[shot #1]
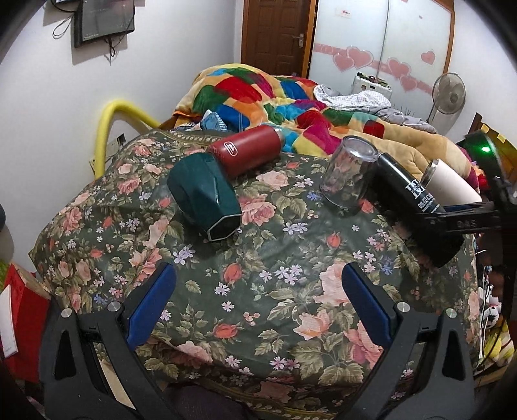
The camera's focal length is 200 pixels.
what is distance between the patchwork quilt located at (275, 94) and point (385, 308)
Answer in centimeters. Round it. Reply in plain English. 92 centimetres or so.
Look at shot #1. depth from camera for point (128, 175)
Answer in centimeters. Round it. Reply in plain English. It's roughly 35 centimetres from the lens.
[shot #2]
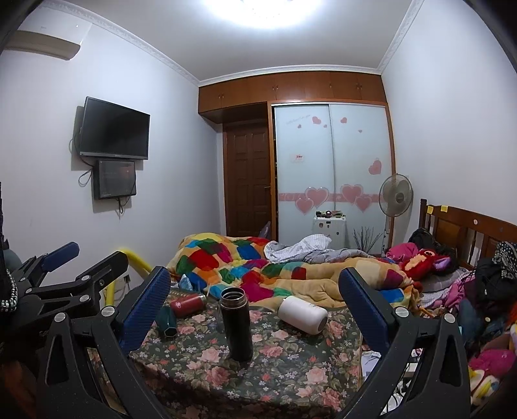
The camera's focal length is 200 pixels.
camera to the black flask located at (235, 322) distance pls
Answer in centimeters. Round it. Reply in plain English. I'd say 38 centimetres.
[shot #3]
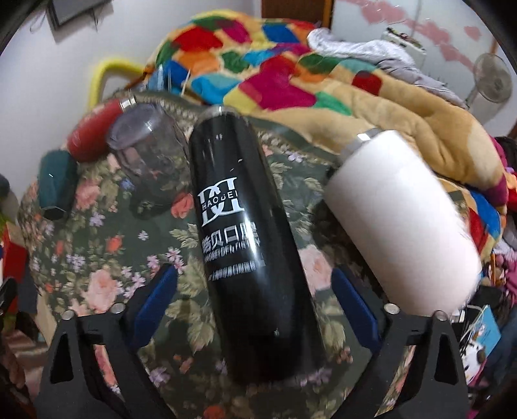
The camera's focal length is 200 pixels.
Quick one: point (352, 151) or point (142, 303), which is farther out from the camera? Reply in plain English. Looks like point (352, 151).
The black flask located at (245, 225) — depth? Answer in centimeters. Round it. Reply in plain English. Roughly 11 centimetres from the viewpoint.
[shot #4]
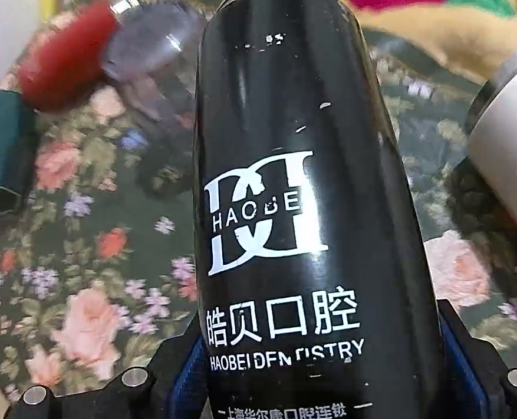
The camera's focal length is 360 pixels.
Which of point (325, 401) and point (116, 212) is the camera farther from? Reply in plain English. The more distant is point (116, 212).
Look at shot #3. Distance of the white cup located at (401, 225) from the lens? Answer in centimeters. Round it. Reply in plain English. Estimated at 9 centimetres.
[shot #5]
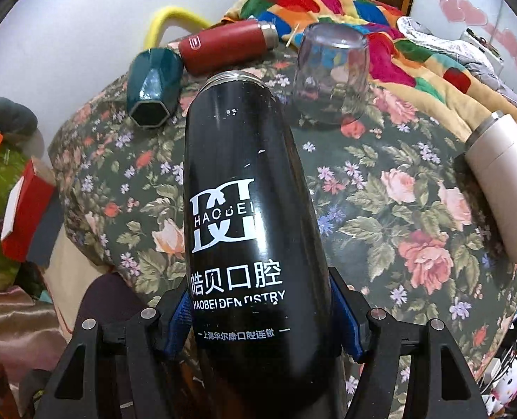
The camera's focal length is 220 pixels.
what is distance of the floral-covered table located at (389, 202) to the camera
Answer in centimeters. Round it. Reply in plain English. Looks like 15 centimetres.
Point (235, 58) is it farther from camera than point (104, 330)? Yes
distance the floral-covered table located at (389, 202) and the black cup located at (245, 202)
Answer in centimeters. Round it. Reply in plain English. It's about 13 centimetres.
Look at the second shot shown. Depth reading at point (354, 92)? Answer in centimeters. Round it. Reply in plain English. 203 centimetres or so.
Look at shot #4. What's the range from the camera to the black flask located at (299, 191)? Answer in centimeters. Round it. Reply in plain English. 8 centimetres, roughly.
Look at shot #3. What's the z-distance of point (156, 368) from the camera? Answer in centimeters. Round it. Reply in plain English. 13 centimetres from the camera.
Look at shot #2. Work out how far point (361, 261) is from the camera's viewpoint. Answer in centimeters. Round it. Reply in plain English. It's about 85 centimetres away.
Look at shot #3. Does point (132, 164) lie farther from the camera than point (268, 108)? No
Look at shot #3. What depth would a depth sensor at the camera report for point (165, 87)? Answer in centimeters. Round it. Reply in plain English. Depth: 42 centimetres.
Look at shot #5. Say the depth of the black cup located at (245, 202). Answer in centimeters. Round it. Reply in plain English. The depth is 8 centimetres.
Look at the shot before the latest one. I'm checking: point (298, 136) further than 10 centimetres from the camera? No
